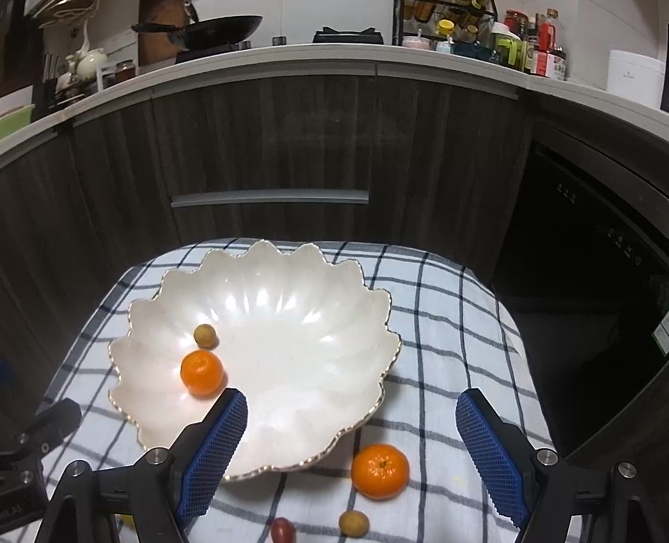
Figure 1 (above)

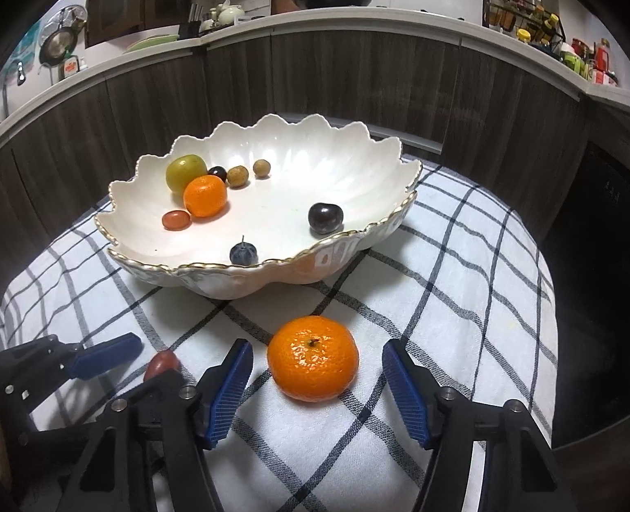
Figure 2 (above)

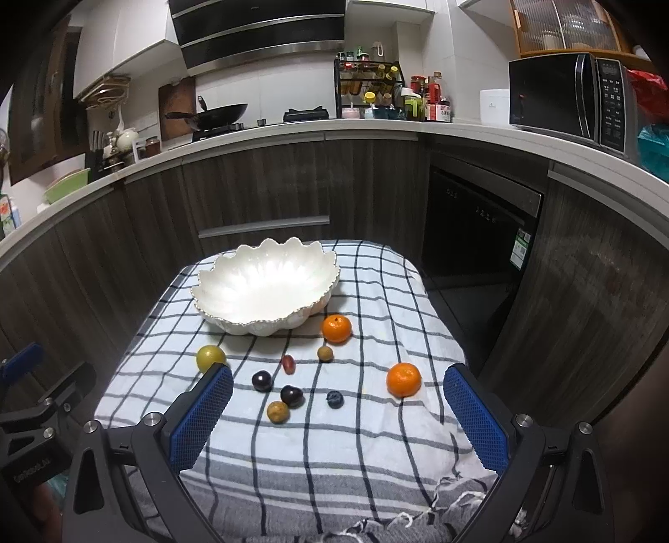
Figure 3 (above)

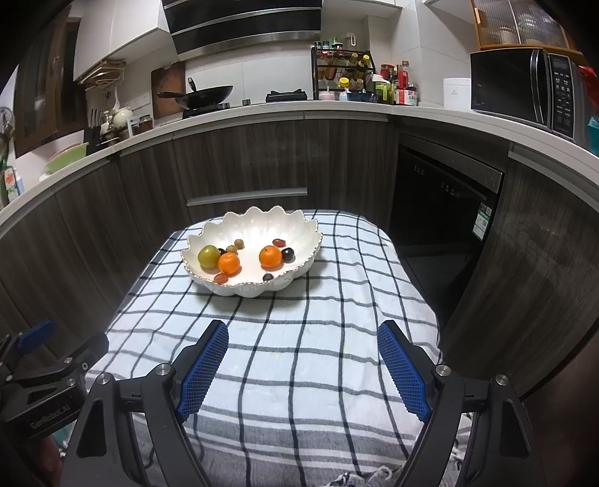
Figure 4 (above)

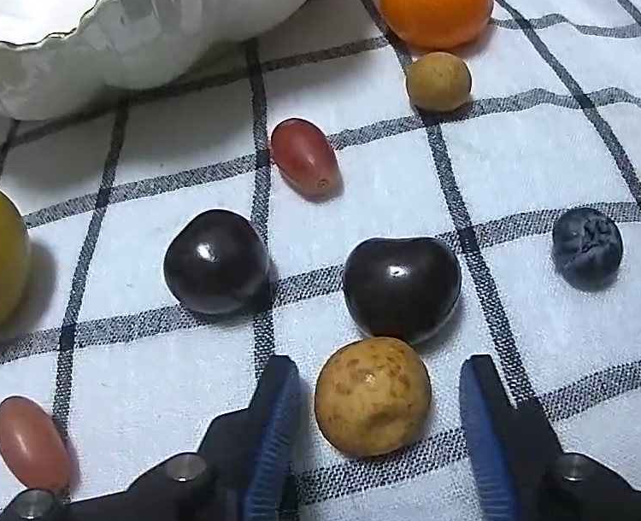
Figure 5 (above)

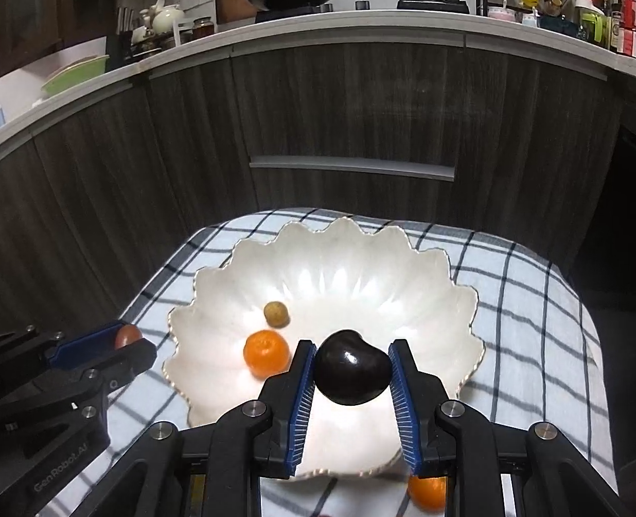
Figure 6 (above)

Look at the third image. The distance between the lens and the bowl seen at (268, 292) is 0.511 metres.
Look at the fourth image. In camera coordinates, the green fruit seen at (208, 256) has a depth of 0.429 metres.
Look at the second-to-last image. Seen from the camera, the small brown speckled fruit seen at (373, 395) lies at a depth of 0.106 metres.
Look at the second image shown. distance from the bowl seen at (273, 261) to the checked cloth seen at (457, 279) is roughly 0.149 metres
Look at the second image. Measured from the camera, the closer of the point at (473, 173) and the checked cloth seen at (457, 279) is the checked cloth seen at (457, 279).
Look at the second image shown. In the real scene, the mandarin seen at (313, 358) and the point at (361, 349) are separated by 0.047 metres, point to point.
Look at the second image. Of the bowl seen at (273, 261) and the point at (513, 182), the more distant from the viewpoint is the point at (513, 182).
